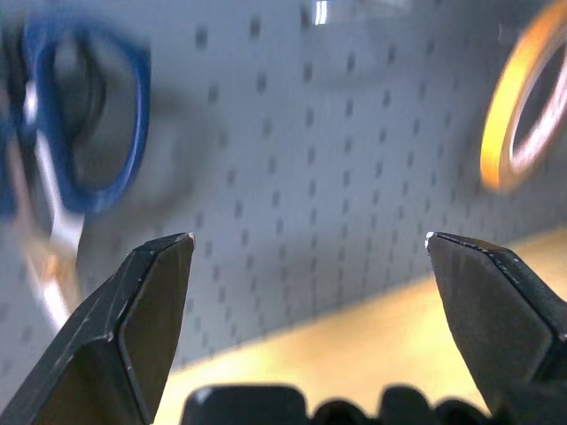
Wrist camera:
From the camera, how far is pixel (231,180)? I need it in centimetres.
19.7 centimetres
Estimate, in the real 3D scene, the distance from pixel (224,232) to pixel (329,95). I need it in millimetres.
102 millimetres
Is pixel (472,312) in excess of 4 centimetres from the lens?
Yes
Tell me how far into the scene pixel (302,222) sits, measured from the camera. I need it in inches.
9.4 inches
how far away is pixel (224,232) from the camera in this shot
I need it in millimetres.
218 millimetres
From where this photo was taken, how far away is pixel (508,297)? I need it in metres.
0.071 metres
